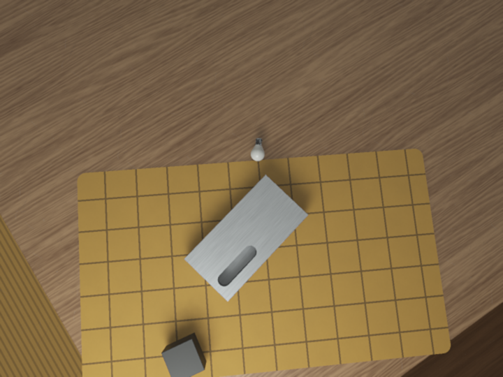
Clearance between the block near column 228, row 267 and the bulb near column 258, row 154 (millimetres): 30
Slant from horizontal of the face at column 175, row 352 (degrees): 0
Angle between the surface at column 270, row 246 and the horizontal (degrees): 0
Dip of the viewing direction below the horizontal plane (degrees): 81
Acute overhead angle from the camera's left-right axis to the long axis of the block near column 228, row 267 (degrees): 46
